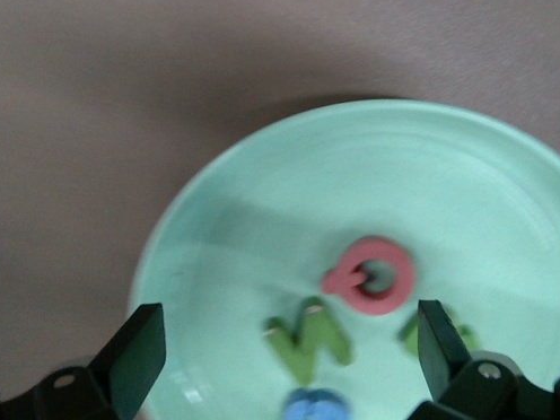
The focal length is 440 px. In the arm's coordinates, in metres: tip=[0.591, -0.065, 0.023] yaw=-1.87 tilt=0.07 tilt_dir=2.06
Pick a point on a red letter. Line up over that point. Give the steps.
Red letter: at (369, 277)
Spot straight below the gripper: (296, 280)
Gap right in the image ≈ 0.031 m
Gap up in the image ≈ 0.002 m
Image right, in the arm's axes = (cos(yaw), sin(yaw)) = (cos(-1.87), sin(-1.87)) = (-0.295, -0.956)
Image up, in the arm's axes = (-sin(yaw), cos(yaw)) = (0.956, -0.295)
Move = gap right × image right + gap up × image up = 0.031 × (-0.295, -0.956) + 0.002 × (0.956, -0.295) = (-0.007, -0.030) m
Goal = tip + move = (0.591, -0.065) + (-0.007, -0.030) = (0.584, -0.095) m
Length of the move = √((-0.007)² + (-0.030)²) = 0.031 m
Lined up before the move (within 0.02 m)? 0.031 ≥ 0.02, so no
